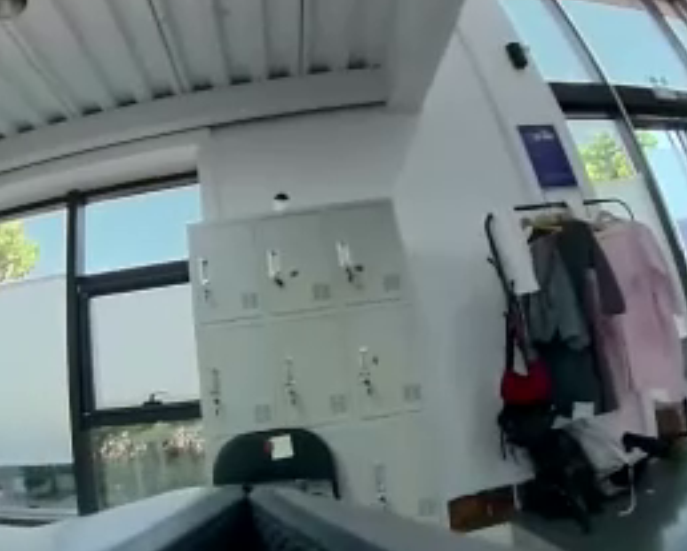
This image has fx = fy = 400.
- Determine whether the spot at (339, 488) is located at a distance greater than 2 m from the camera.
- no
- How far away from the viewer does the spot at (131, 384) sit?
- 2.05 m from the camera.
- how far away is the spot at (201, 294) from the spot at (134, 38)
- About 1.38 m, straight-line.
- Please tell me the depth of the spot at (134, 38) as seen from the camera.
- I'd say 1.69 m.
